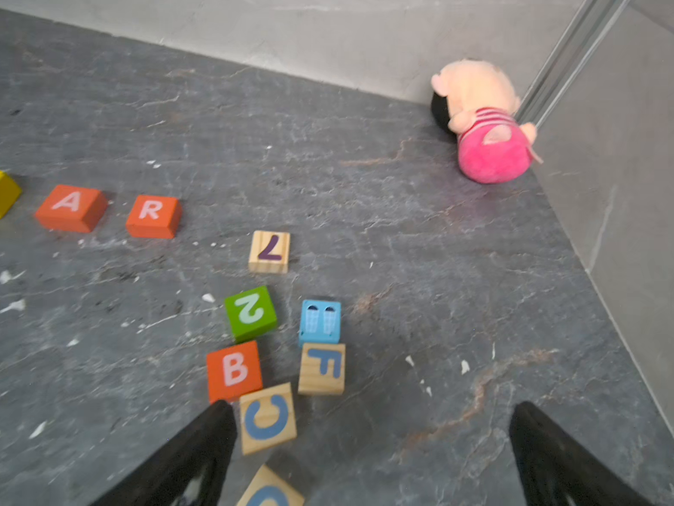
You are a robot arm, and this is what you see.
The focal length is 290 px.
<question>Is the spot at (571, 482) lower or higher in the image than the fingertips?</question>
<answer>The spot at (571, 482) is lower in the image.</answer>
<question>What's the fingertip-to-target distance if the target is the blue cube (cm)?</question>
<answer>About 12.0 centimetres straight-line.</answer>
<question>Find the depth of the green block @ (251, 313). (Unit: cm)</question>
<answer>The camera is 20.5 centimetres from the green block @ (251, 313).</answer>
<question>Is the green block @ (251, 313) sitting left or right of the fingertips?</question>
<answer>The green block @ (251, 313)? left.</answer>
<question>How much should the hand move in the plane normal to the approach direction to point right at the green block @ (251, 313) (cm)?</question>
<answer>The sideways and vertical offset from the gripper's axis to the green block @ (251, 313) is 9.1 centimetres left and 4.2 centimetres down.</answer>
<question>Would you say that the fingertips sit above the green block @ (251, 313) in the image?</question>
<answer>No.</answer>
